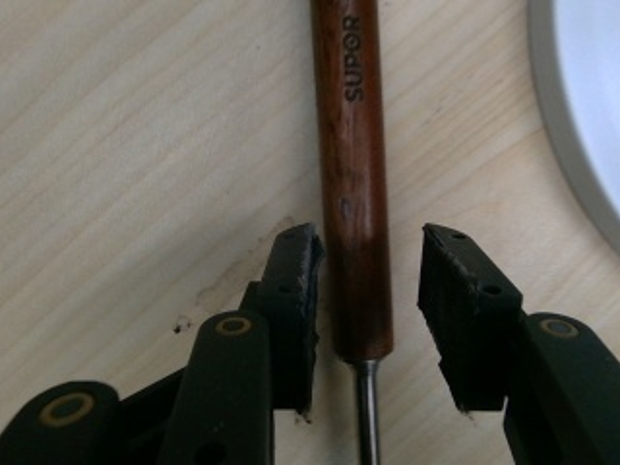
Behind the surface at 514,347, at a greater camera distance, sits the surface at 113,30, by 0.05 m.
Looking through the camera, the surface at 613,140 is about 0.11 m away.
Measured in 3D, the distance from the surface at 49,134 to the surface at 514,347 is 0.13 m.
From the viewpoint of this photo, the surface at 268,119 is 0.12 m away.
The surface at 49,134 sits 0.13 m from the camera.
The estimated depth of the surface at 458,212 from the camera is 0.13 m.
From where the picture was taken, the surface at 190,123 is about 0.13 m away.
